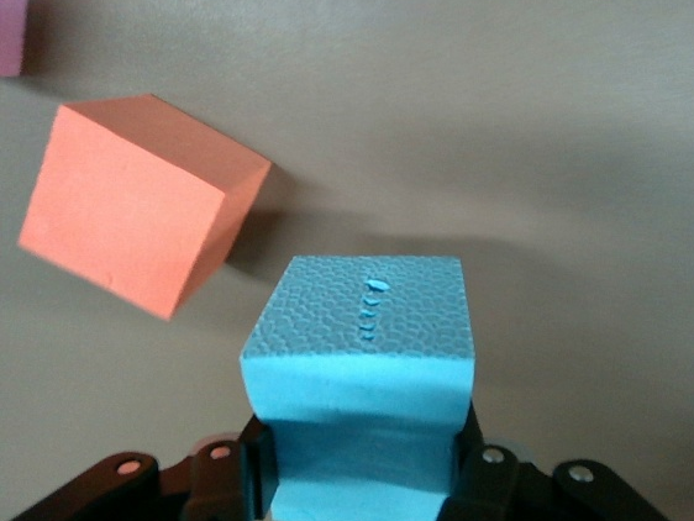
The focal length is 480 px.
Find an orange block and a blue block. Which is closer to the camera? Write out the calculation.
Orange block: at (137, 220), depth: about 17.5 cm
Blue block: at (361, 383), depth: about 11.9 cm
Comparison: 11.9 < 17.5
Closer to the camera: blue block
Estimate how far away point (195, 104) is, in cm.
21.7
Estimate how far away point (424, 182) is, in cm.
22.6
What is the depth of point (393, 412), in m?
0.124
